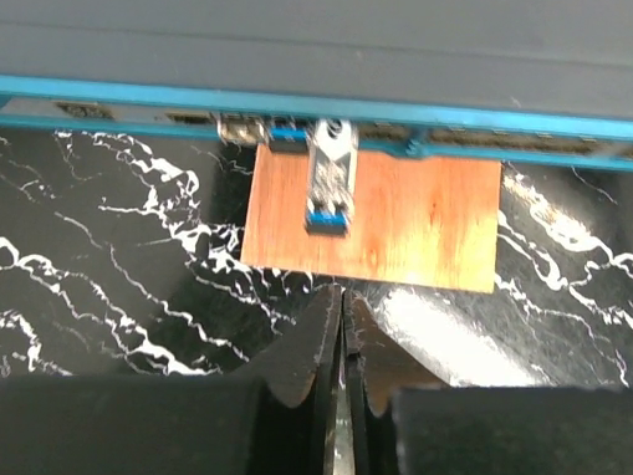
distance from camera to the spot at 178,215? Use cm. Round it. 44 cm
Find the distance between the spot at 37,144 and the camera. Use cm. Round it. 46 cm
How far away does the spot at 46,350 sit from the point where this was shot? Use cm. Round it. 43 cm
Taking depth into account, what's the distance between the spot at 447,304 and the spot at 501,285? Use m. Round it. 0.05 m
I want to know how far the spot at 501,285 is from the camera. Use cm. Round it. 43 cm
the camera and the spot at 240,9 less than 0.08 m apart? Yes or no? No
